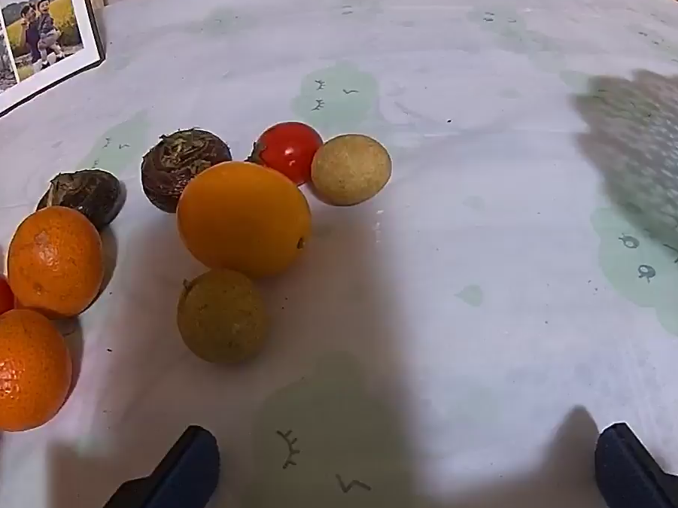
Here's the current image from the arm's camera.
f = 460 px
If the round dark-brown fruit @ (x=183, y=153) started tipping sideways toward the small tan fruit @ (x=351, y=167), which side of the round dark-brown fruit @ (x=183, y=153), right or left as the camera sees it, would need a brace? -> right
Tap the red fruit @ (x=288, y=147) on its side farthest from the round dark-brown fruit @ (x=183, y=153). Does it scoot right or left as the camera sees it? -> left
